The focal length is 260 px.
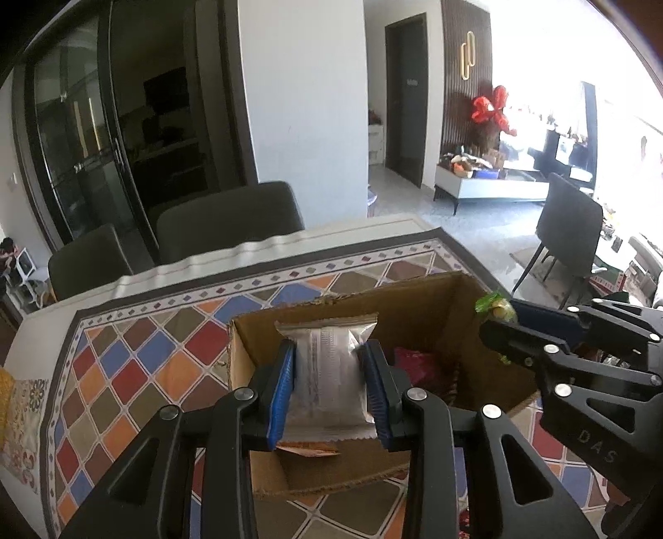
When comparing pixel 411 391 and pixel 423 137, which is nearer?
pixel 411 391

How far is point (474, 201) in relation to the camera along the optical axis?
2115mm

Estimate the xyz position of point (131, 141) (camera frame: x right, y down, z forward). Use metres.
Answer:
(-2.563, -1.826, 2.177)

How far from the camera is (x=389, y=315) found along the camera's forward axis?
9.67 inches

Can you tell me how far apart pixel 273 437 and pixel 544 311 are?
5.74 inches

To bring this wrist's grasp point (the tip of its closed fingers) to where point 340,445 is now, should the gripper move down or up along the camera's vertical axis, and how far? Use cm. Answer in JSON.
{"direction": "down", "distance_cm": 14.8}

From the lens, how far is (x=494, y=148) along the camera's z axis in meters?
1.985

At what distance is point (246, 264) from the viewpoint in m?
0.516

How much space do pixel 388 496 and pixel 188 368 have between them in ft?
1.060

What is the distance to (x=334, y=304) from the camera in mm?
219

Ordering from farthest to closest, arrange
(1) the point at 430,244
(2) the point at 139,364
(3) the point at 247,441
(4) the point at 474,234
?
(4) the point at 474,234
(1) the point at 430,244
(2) the point at 139,364
(3) the point at 247,441

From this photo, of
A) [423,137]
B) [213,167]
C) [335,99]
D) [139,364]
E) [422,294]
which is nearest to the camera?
[422,294]

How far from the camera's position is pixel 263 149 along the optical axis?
109.6 centimetres

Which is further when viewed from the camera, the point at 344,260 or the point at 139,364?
the point at 344,260

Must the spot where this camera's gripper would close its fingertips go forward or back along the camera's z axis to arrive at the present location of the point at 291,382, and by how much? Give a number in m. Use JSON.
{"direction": "back", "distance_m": 0.031}

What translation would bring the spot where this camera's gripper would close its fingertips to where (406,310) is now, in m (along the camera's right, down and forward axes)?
(0.079, -0.006, 0.116)

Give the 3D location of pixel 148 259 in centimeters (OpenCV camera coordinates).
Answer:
(-120.8, -15.3, 140.0)

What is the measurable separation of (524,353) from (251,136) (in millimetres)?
1275

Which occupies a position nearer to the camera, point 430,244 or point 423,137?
point 430,244

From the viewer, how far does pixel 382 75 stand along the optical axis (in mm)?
2470

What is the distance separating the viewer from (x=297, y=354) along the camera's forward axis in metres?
0.109

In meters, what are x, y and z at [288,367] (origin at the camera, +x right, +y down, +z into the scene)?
(-0.016, 0.034, 0.097)

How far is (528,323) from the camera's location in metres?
0.112

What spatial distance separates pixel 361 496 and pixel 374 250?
1.461ft

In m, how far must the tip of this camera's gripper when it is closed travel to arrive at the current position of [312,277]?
0.346

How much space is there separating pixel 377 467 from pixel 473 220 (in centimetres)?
242.2

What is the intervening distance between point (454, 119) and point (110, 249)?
2725 mm
